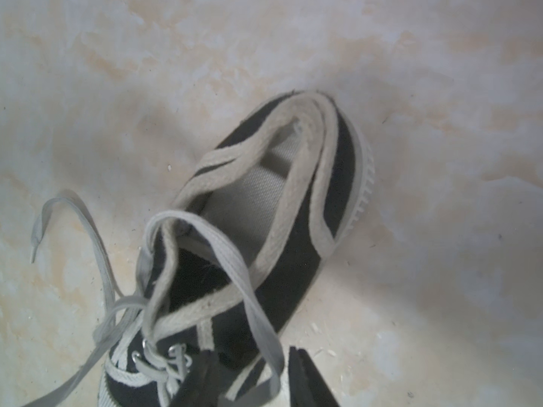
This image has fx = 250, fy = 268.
In the gripper's own coordinates, how far up or down is the shoe at (298, 155) from its approach axis? [mm]
Answer:
66 up
How far laterally do the gripper fingers have to travel to be aligned with the shoe at (298, 155)? [mm]
Answer:
13 to the right
Distance from the jaw tips to the shoe at (298, 155) along the approach axis? [mm] Number only.
Answer:
18
